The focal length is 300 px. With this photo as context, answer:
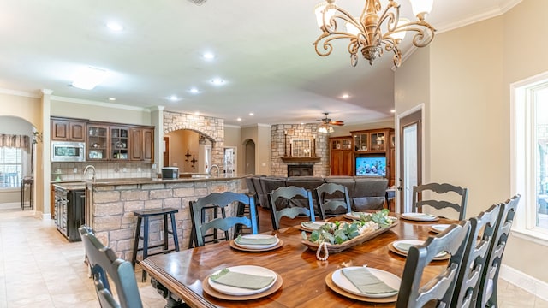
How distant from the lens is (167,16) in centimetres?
309

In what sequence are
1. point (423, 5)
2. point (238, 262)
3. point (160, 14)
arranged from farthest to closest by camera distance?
point (160, 14)
point (423, 5)
point (238, 262)

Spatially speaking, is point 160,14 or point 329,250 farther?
point 160,14

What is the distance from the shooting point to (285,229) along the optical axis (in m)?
2.09

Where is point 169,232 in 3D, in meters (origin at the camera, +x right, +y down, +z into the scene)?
(-1.27, 0.95, 3.60)

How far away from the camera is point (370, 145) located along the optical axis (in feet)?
33.6

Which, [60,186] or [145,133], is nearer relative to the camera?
[60,186]

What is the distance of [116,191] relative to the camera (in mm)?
3424

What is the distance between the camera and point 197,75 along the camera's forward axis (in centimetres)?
520

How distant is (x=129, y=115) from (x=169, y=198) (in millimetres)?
5193

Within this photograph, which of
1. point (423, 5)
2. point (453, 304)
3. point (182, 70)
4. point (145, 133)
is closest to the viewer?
point (453, 304)

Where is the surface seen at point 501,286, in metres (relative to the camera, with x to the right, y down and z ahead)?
(2.24, 1.30, 2.94)

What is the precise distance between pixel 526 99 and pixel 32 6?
497cm

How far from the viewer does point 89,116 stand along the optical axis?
24.1ft

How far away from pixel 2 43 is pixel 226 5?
10.3ft

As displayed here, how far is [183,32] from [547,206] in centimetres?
421

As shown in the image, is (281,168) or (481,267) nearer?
(481,267)

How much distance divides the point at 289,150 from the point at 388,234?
9552 millimetres

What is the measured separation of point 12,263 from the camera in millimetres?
3766

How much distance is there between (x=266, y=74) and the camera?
5.12 m

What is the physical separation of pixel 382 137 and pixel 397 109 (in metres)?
5.64

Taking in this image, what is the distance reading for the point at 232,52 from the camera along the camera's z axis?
4090 millimetres

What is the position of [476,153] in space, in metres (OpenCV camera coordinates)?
(2.20, 0.00, 3.24)
